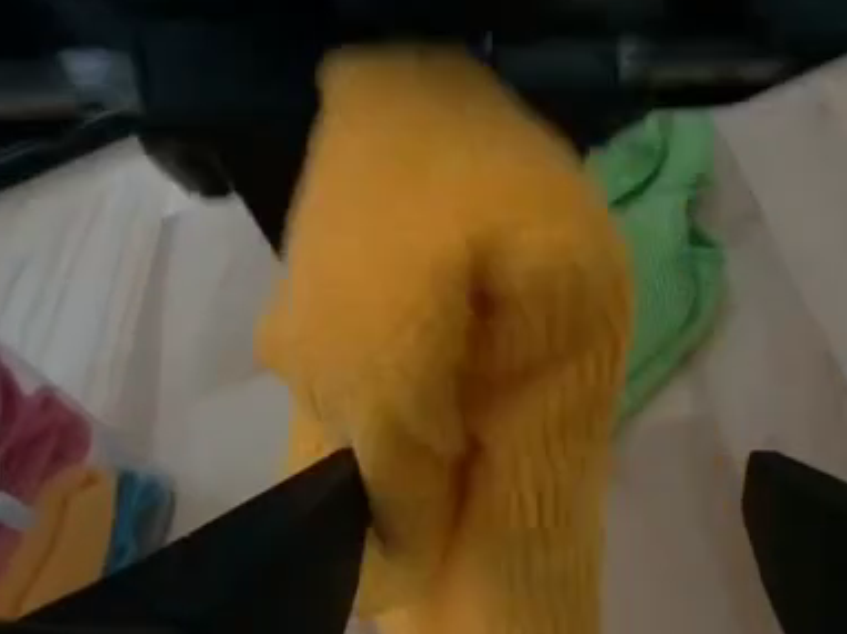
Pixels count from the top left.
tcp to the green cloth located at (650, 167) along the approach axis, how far Something like 217 mm.
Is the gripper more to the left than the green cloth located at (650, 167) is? yes
